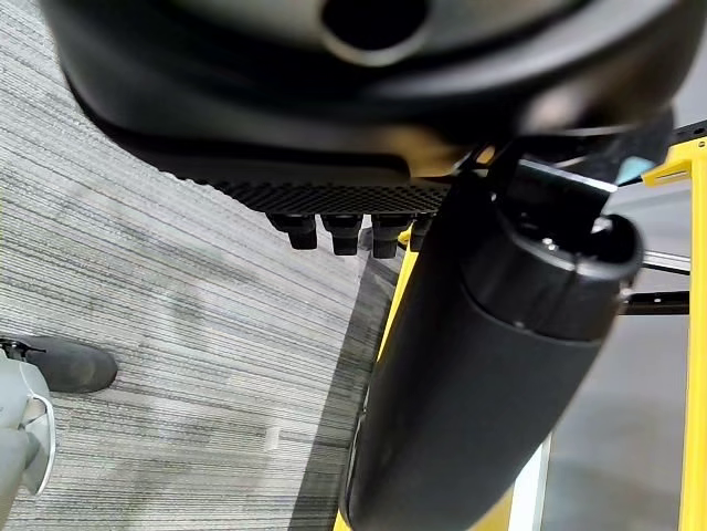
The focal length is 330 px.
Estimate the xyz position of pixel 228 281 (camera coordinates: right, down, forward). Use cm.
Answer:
(-25.2, 0.0, 58.6)

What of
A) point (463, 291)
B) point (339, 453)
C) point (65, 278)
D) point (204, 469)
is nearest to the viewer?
point (463, 291)

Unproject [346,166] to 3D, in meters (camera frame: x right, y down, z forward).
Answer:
(-0.005, -0.022, 0.065)

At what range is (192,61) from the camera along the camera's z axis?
0.151ft

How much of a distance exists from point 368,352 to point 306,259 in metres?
0.266

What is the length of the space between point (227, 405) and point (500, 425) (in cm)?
61.4

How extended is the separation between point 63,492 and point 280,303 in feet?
1.305

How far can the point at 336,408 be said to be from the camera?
0.726m

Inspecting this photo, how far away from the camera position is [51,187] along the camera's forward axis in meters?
0.448

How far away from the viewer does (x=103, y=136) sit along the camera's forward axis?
1.581 ft

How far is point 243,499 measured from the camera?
0.600 meters

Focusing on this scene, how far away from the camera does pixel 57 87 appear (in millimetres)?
452

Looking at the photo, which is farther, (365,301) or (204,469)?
(365,301)

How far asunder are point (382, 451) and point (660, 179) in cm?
48.6

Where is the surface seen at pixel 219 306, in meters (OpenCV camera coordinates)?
(-0.263, 0.044, 0.578)

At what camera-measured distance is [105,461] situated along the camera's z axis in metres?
0.479

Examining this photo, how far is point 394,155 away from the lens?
0.200ft

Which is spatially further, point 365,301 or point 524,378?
point 365,301

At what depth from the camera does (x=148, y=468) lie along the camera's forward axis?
0.512 m

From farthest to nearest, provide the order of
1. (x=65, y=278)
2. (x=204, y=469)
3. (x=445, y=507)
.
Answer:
(x=204, y=469) → (x=65, y=278) → (x=445, y=507)

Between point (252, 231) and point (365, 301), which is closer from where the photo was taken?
point (252, 231)

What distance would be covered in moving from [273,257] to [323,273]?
11.4 centimetres

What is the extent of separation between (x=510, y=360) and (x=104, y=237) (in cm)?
59.3
